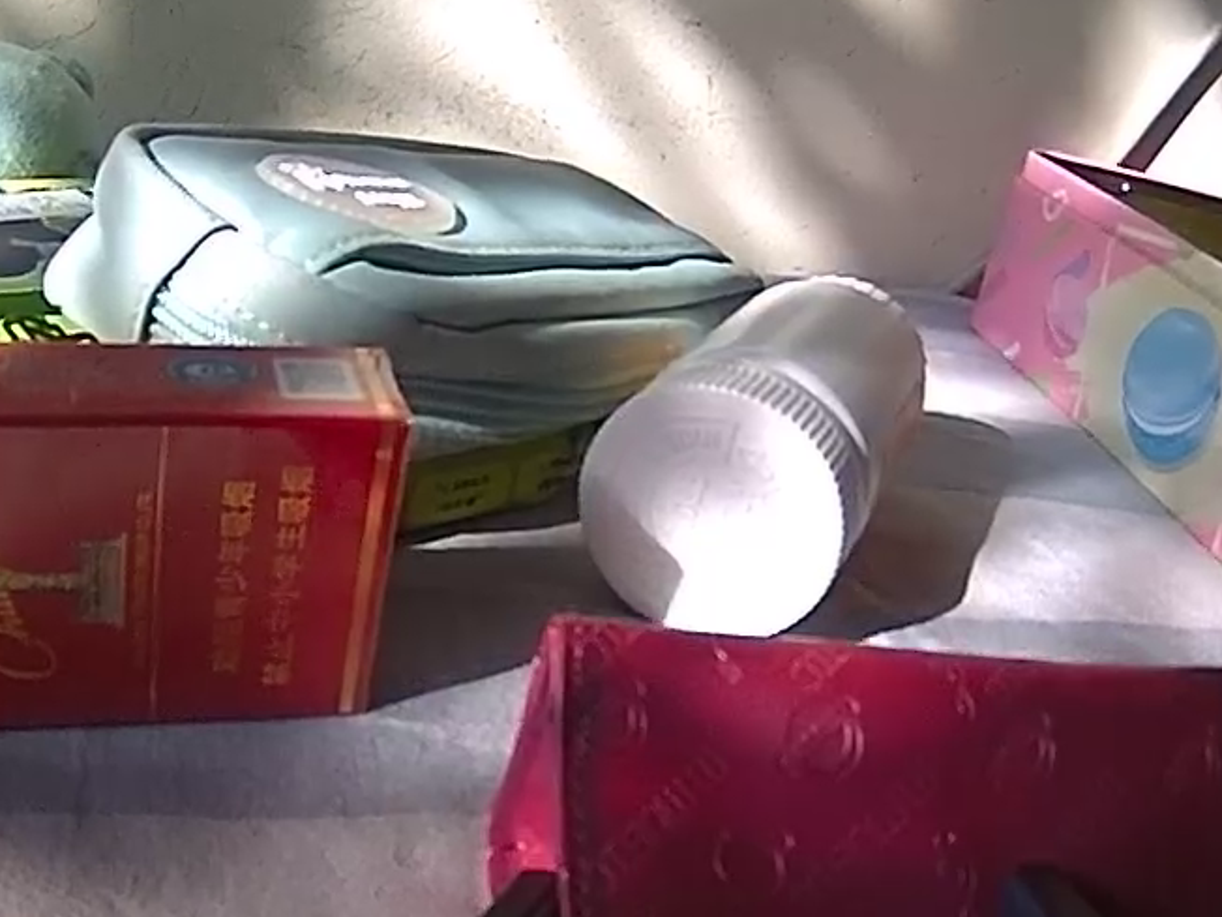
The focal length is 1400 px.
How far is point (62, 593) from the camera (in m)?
0.182
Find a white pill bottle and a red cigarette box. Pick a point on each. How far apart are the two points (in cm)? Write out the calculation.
White pill bottle: pixel (763, 462), depth ≈ 24.7 cm
Red cigarette box: pixel (98, 537), depth ≈ 18.0 cm
Gap across the image ≈ 9.4 cm
Depth gap = 24.7 - 18.0 = 6.7 cm
Straight-line distance = √(gap across the image² + depth gap²) = √(9.4² + 6.7²) = 11.5 cm
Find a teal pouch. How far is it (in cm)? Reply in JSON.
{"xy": [388, 274], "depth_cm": 23.3}
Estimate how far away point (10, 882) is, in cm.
16.4
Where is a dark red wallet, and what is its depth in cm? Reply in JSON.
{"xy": [894, 856], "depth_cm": 14.7}
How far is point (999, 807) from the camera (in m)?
0.153
